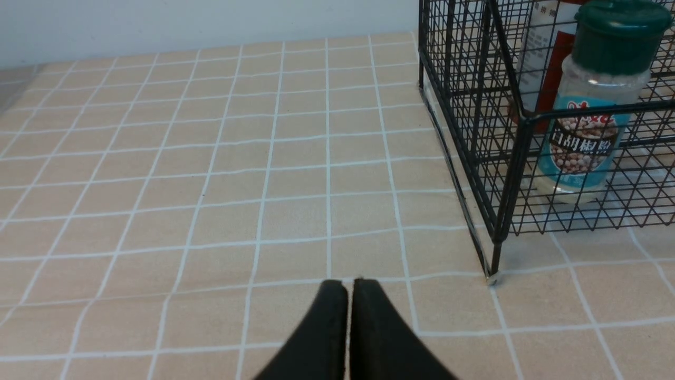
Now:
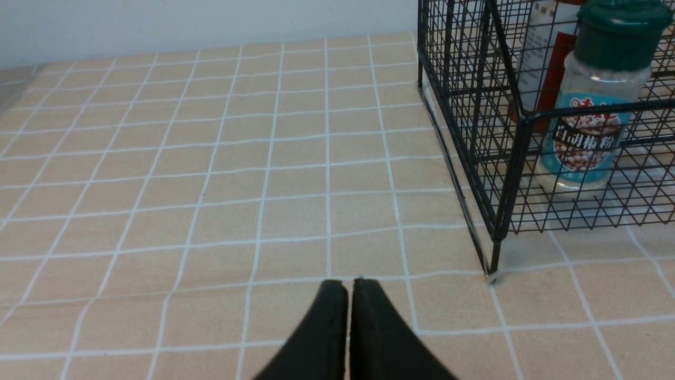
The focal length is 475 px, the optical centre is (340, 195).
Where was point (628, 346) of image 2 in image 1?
[629, 348]
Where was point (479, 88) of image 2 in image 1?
[480, 89]
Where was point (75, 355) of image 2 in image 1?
[74, 357]
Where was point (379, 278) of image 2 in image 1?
[379, 279]
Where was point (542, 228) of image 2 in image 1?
[543, 229]
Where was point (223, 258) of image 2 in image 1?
[223, 259]
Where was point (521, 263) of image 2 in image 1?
[522, 265]
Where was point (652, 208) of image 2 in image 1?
[653, 209]
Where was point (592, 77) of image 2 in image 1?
[590, 80]
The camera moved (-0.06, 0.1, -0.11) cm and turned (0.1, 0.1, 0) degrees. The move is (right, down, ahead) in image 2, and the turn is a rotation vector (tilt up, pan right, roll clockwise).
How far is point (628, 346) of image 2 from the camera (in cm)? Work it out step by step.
Same point in image 1: (629, 348)
Lens distortion: small
Without the rotation = (629, 348) rotated by (-0.1, -0.1, 0) degrees = (628, 349)
Disparity in y = 349 - 346 = 3 px, too small to triangulate
Estimated depth: about 24.7 cm
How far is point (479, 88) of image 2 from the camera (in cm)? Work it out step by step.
Same point in image 1: (480, 89)
Lens distortion: small
Without the rotation = (480, 89) rotated by (-0.1, -0.1, 0) degrees = (479, 90)
Disparity in y = 90 - 88 = 2 px, too small to triangulate
Estimated depth: about 26.4 cm
